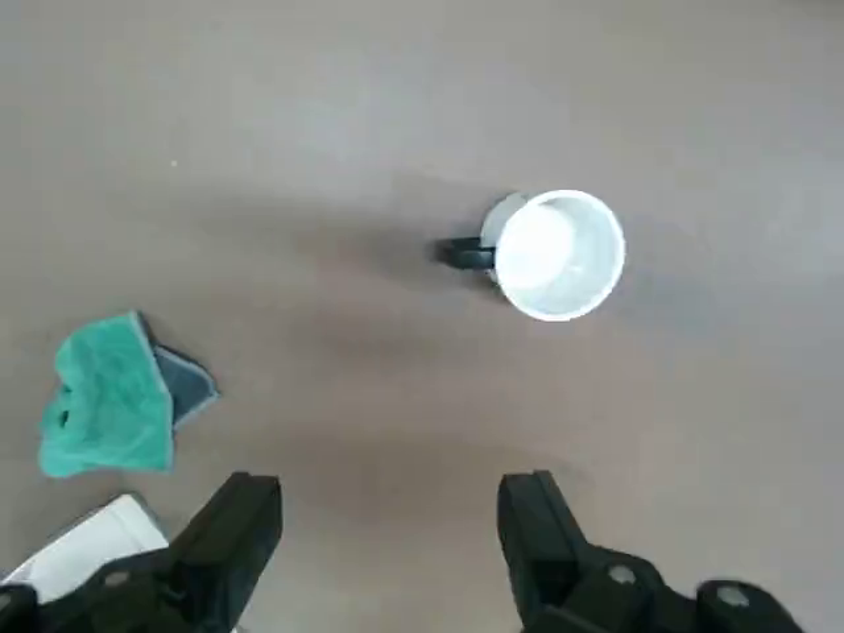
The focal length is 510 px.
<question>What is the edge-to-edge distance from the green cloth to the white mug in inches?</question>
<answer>10 inches</answer>
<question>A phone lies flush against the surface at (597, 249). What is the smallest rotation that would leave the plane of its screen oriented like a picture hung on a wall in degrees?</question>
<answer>5 degrees</answer>
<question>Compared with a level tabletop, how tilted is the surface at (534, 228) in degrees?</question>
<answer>4 degrees</answer>
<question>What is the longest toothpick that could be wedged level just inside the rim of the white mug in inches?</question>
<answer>3 inches</answer>
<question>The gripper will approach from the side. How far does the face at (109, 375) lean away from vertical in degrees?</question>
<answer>74 degrees</answer>
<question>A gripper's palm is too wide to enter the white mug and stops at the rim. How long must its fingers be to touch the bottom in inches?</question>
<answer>3 inches</answer>
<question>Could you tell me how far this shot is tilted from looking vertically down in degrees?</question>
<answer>16 degrees</answer>
